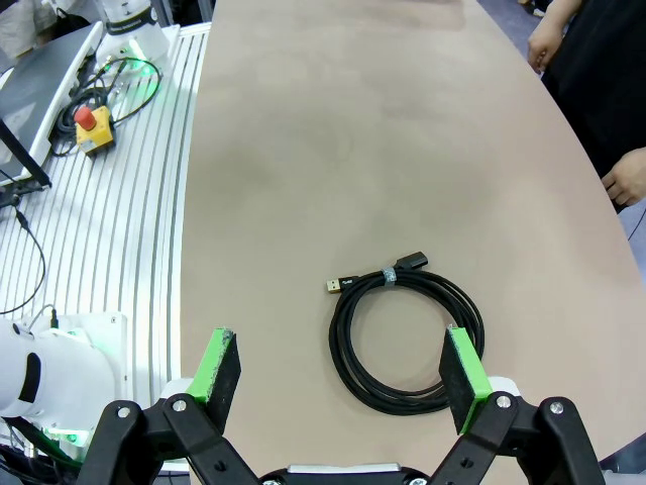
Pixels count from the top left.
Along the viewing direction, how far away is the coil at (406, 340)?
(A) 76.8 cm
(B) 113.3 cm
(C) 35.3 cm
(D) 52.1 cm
C

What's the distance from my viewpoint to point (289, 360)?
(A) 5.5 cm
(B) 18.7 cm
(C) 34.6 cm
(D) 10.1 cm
C

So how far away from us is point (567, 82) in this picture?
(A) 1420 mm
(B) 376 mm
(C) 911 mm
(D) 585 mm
D

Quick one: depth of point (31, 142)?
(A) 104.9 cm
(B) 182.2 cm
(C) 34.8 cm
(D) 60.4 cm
D

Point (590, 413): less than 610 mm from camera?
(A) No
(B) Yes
B

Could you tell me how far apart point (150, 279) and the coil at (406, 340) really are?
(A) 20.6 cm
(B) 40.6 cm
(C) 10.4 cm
B

